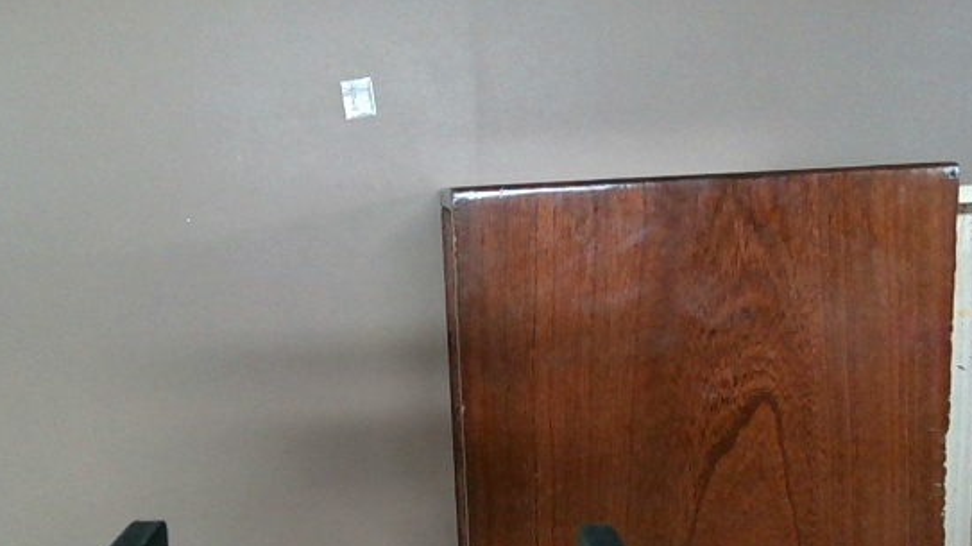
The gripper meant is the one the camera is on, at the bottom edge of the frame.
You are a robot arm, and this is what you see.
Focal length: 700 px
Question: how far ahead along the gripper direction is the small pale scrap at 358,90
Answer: 39.4 centimeters along the approach axis.

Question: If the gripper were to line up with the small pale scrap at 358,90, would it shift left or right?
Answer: Left, judging by the image.

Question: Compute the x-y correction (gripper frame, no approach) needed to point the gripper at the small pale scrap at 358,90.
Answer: Move the gripper 3.6 centimeters left and 17.5 centimeters up.

